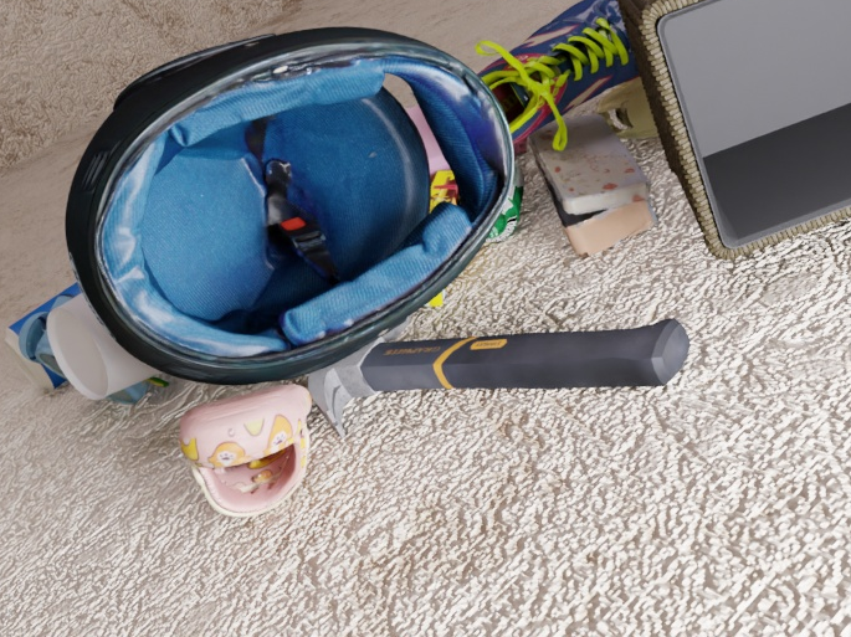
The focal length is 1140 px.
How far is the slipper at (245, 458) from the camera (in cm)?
76.9
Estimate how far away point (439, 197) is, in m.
0.984
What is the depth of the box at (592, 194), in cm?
99.1
